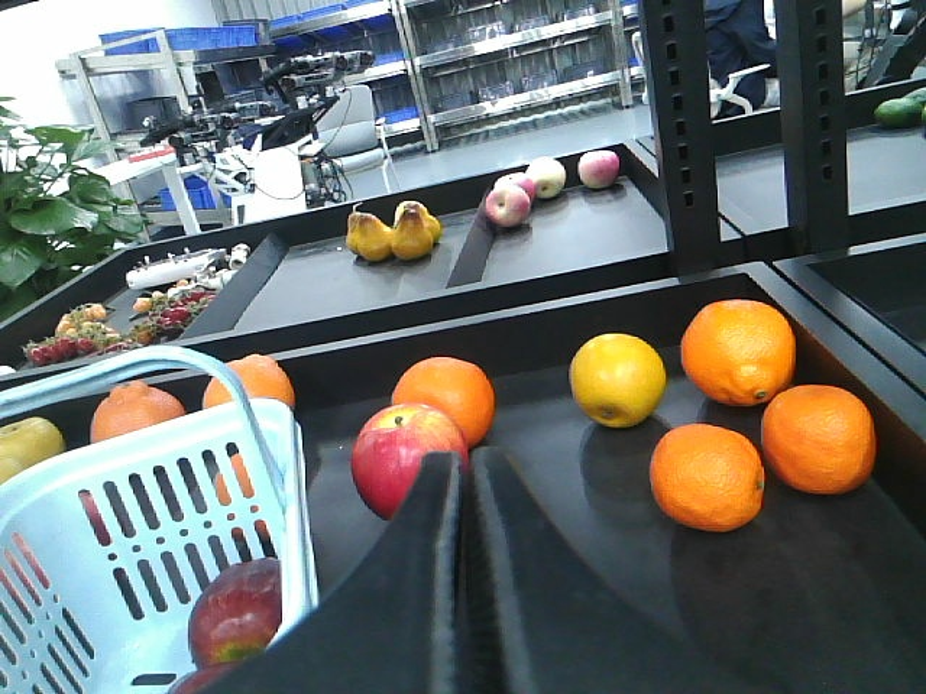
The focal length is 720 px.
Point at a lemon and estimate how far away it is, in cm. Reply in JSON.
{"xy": [615, 369], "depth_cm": 62.0}
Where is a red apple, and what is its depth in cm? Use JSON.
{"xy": [400, 434], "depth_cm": 54.8}
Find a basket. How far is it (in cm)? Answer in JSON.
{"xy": [117, 528], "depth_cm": 52.7}
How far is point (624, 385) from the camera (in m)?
0.61
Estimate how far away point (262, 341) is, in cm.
93.7
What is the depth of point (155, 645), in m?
0.53
